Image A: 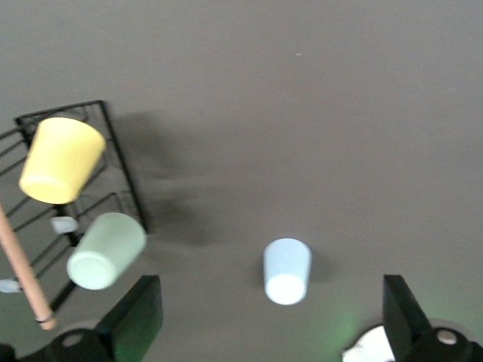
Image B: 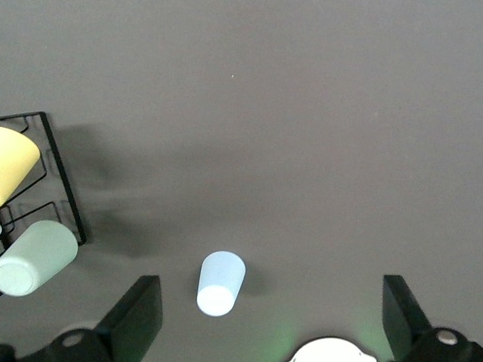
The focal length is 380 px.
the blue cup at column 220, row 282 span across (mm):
67
